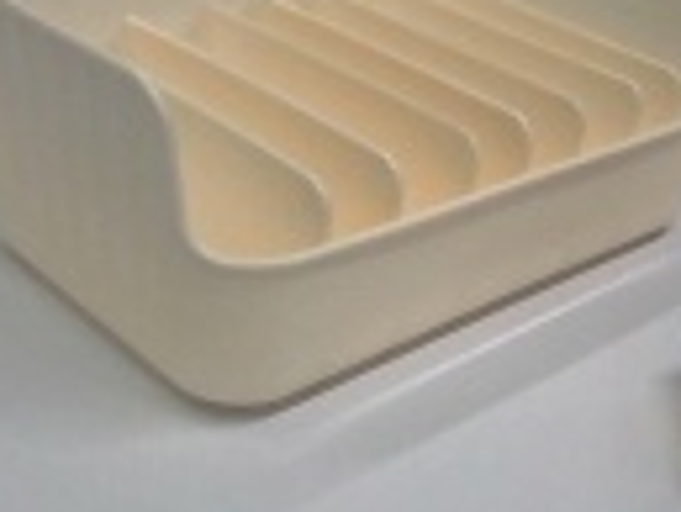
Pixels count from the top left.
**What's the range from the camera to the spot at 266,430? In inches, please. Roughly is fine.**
It's about 12 in away.

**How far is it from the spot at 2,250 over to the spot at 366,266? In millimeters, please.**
I'd say 134 mm.

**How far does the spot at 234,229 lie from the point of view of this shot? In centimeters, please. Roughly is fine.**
I'd estimate 30 cm.

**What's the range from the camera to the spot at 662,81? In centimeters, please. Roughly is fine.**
Approximately 37 cm.

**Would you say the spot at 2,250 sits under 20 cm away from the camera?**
Nope.

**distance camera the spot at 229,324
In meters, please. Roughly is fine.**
It's about 0.28 m away.

